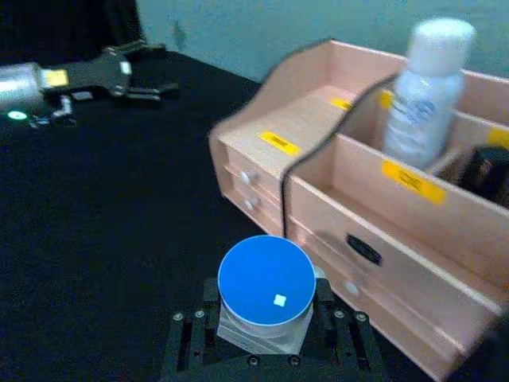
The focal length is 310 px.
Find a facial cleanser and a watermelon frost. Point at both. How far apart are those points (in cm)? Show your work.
Facial cleanser: pixel (425, 83), depth ≈ 21.0 cm
Watermelon frost: pixel (266, 289), depth ≈ 14.6 cm
Gap in the image plane ≈ 16.2 cm
Depth gap = 21.0 − 14.6 = 6.4 cm
Distance = √(gap in the image plane² + depth gap²) = √(16.2² + 6.4²) = 17.4 cm
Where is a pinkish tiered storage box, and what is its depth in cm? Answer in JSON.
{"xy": [334, 170], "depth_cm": 29.8}
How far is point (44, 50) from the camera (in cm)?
80.0
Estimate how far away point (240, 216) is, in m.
0.359
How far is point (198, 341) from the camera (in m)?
0.123
